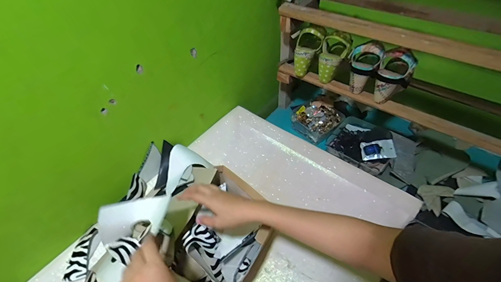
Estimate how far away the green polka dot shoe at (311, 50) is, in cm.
76.4
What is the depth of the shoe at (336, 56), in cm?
72.9
